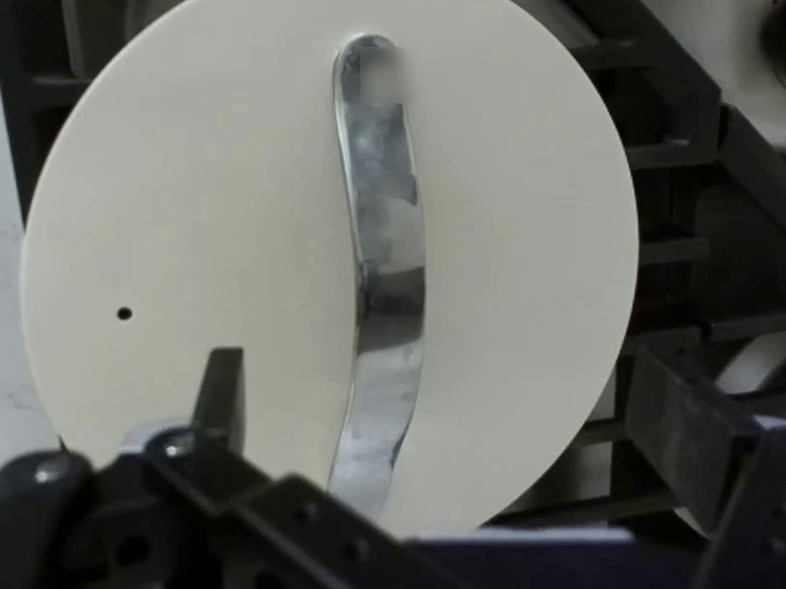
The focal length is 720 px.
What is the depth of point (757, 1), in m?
0.29
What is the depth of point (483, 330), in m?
0.23
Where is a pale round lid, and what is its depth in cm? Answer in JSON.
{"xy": [218, 185], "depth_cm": 20.8}
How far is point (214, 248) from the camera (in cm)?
21.4
